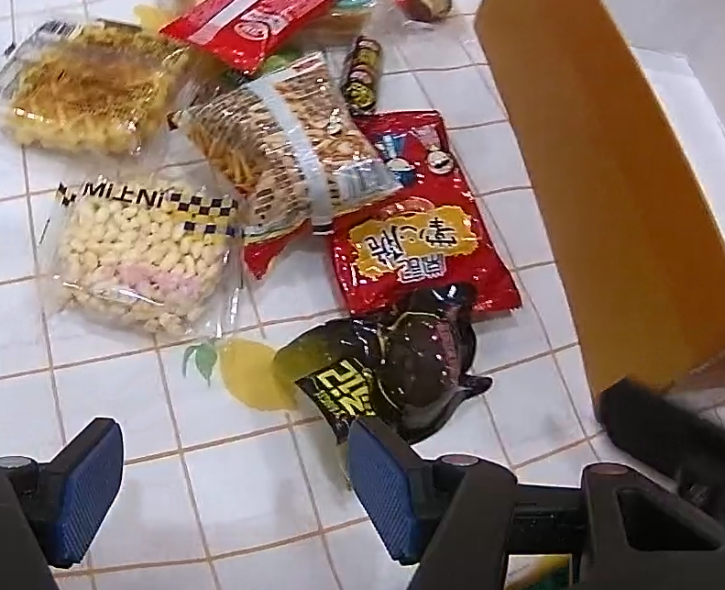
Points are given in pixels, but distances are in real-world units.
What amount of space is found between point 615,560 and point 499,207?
0.33 m

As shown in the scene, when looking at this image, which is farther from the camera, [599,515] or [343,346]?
[343,346]

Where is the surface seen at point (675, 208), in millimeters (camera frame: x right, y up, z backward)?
(142, 36, -284)

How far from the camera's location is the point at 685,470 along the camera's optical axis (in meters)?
0.13

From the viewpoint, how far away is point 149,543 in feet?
0.85

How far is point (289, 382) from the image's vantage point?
0.30m

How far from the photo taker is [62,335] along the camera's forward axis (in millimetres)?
288

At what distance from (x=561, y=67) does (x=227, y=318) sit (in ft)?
0.76

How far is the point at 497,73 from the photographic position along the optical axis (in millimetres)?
431

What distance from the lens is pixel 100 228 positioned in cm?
29.5

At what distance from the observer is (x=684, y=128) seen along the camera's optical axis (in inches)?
18.70

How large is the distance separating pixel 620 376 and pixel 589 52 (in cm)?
16.6

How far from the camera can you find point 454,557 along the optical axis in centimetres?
7.8

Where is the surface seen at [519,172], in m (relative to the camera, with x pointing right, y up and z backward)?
(0.096, 0.073, -0.404)

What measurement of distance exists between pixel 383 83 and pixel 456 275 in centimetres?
14.8

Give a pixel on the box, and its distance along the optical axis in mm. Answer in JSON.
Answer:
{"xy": [633, 171], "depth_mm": 312}

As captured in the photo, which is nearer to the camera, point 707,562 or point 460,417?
point 707,562

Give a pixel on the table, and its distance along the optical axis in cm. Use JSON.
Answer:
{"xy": [10, 391], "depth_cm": 27.0}
